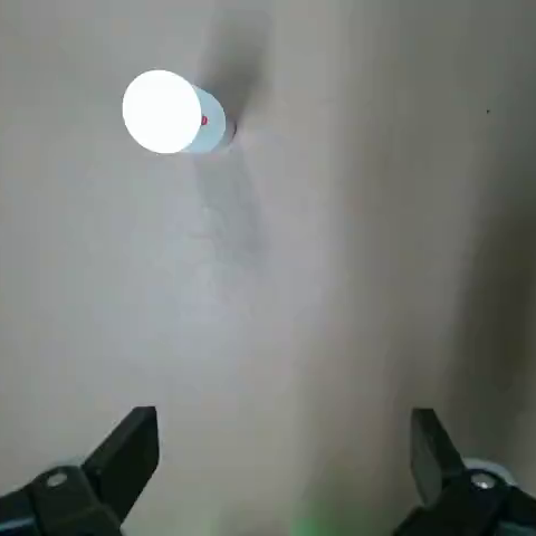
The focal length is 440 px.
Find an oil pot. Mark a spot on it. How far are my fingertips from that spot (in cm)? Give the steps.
Where the fingertips would meet: at (287, 414), depth ≈ 15.6 cm
Oil pot: at (164, 113), depth ≈ 32.3 cm
Forward = object depth - fingertip depth = 32.3 - 15.6 = 16.7 cm
Right of the fingertips ≈ -10.1 cm
Down from the fingertips ≈ -17.1 cm
Total distance = √(forward² + right² + down²) = √(16.7² + (-10.1)² + (-17.1)²) = 25.9 cm
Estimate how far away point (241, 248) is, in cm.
53.4
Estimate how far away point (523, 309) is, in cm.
56.6
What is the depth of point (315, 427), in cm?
60.5
